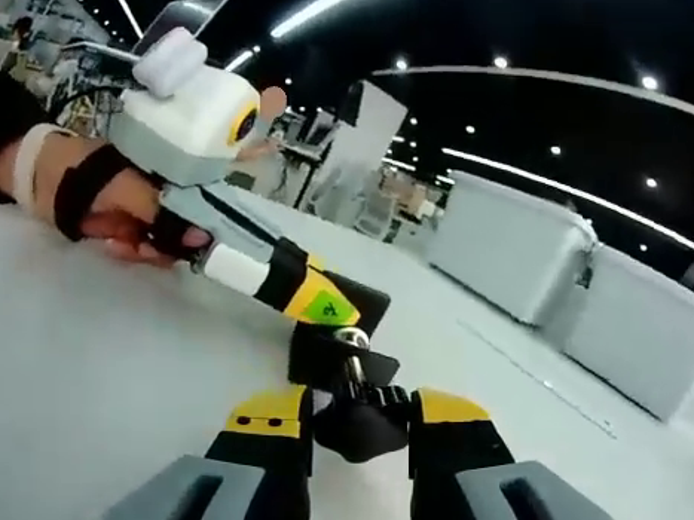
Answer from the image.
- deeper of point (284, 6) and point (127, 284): point (284, 6)
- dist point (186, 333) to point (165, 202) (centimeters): 6.7
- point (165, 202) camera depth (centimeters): 13.2
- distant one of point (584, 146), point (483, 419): point (584, 146)
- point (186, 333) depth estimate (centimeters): 14.5
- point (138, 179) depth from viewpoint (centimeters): 13.2
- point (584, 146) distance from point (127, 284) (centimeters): 455.1
